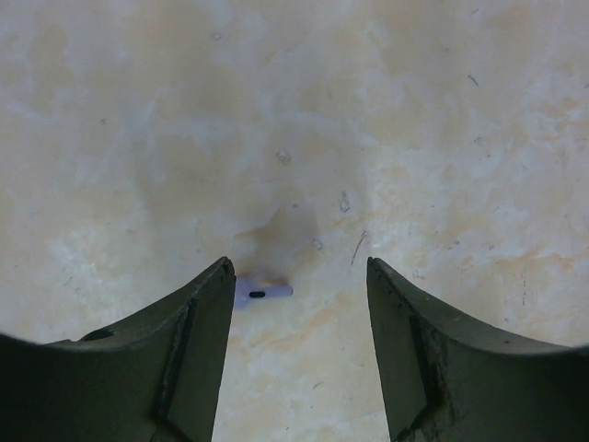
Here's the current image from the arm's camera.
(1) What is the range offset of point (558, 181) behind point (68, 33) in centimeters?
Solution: 4.4 centimetres farther.
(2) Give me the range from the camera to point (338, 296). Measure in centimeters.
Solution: Roughly 19.2 centimetres.
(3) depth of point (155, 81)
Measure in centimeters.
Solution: Estimated at 16.2 centimetres.
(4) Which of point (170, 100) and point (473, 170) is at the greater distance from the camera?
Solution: Probably point (473, 170).
